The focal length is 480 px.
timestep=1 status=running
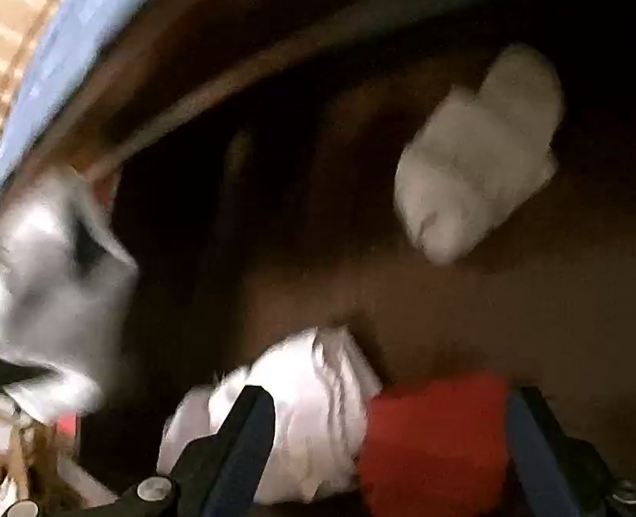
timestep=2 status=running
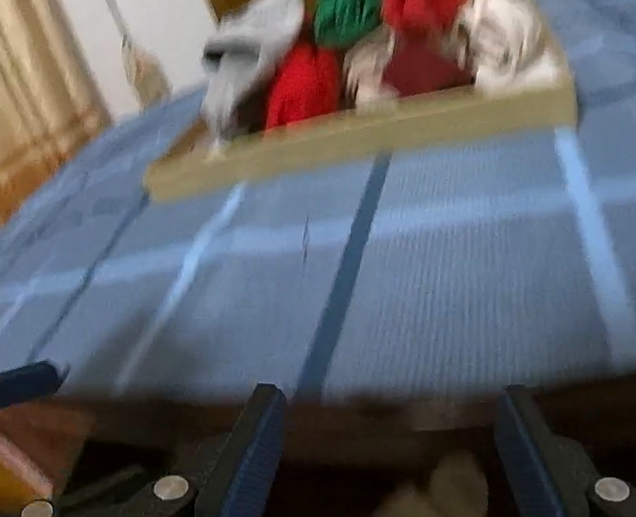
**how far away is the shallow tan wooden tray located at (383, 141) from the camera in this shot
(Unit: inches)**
Approximately 10.7 inches.

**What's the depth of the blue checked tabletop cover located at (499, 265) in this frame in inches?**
7.0 inches or so.

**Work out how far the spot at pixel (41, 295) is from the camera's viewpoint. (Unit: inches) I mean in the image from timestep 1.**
Maybe 5.4 inches.

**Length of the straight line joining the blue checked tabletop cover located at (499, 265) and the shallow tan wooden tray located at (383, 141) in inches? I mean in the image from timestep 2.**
I'd say 4.9 inches.

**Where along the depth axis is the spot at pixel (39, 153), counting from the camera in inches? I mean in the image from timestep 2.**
The camera is 50.3 inches from the spot at pixel (39, 153).

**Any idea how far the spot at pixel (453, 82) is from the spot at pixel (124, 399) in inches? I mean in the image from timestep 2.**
About 10.6 inches apart.

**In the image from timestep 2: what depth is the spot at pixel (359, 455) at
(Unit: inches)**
It's roughly 6.3 inches from the lens.

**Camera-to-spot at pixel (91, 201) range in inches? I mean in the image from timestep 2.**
Looks like 18.4 inches.

